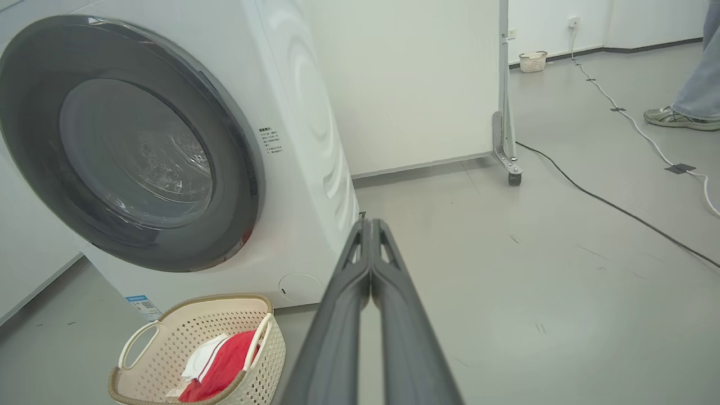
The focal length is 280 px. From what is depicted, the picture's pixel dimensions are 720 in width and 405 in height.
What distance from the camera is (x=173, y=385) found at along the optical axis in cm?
60.8

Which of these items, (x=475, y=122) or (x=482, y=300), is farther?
(x=475, y=122)

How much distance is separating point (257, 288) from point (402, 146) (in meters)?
0.77

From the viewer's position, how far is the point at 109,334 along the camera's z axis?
0.84m

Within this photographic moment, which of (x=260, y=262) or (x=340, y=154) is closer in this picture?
(x=260, y=262)

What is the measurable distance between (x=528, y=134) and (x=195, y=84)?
57.98 inches

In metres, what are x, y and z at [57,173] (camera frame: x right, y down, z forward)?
(-0.574, -0.100, 0.500)

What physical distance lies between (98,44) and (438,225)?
0.88 m

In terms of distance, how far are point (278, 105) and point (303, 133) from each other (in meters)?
0.09

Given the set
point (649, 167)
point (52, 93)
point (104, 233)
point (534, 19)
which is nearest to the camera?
point (52, 93)

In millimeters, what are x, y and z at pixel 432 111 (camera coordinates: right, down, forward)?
(275, -428, 1021)

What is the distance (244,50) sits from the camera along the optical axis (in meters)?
0.41

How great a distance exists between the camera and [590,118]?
4.393 ft

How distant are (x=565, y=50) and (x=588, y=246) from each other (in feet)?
10.38

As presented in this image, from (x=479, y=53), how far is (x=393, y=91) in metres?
0.30

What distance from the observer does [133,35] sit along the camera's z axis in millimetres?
361

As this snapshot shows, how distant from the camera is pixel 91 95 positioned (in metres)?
0.44

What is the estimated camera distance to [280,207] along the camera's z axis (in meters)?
0.56

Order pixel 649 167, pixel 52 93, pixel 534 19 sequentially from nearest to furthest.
1. pixel 52 93
2. pixel 649 167
3. pixel 534 19

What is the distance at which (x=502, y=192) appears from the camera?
98.7 centimetres

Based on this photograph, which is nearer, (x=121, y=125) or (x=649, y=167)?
(x=121, y=125)

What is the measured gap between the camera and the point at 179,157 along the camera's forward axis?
1.786ft

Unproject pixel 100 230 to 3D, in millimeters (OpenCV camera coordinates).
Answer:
(-529, 11, 550)
